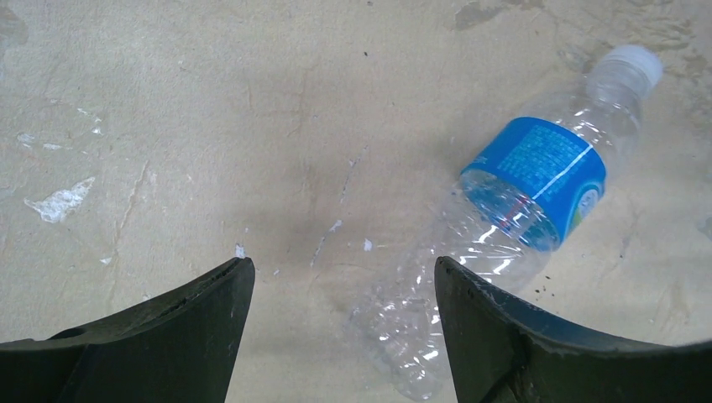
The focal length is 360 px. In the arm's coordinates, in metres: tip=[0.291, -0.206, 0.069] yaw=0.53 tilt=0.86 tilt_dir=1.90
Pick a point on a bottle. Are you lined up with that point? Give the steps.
Bottle: at (530, 188)
Where the gripper would land if lowered straight down: (323, 246)
Error right in the image ≈ 0.087 m
Error up in the image ≈ 0.031 m
Image right, in the arm's axes = (cos(yaw), sin(yaw)) = (cos(0.53), sin(0.53)) = (0.863, 0.506)
Image up, in the arm's axes = (-sin(yaw), cos(yaw)) = (-0.506, 0.863)
Move = error right × image right + error up × image up = 0.087 × (0.863, 0.506) + 0.031 × (-0.506, 0.863) = (0.059, 0.071) m
Target = tip + move = (0.291, -0.206) + (0.059, 0.071) = (0.350, -0.135) m
Distance to move = √(0.059² + 0.071²) = 0.092 m
Lined up (within 0.02 m)? 0.092 ≥ 0.02, so no
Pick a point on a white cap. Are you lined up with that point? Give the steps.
White cap: at (634, 54)
Where the gripper would land if lowered straight down: (323, 246)
Error right in the image ≈ 0.200 m
Error up in the image ≈ 0.123 m
Image right, in the arm's axes = (cos(yaw), sin(yaw)) = (cos(0.53), sin(0.53)) = (0.863, 0.506)
Image up, in the arm's axes = (-sin(yaw), cos(yaw)) = (-0.506, 0.863)
Move = error right × image right + error up × image up = 0.200 × (0.863, 0.506) + 0.123 × (-0.506, 0.863) = (0.110, 0.207) m
Target = tip + move = (0.291, -0.206) + (0.110, 0.207) = (0.401, 0.001) m
Distance to move = √(0.110² + 0.207²) = 0.234 m
Lined up (within 0.02 m)? 0.234 ≥ 0.02, so no
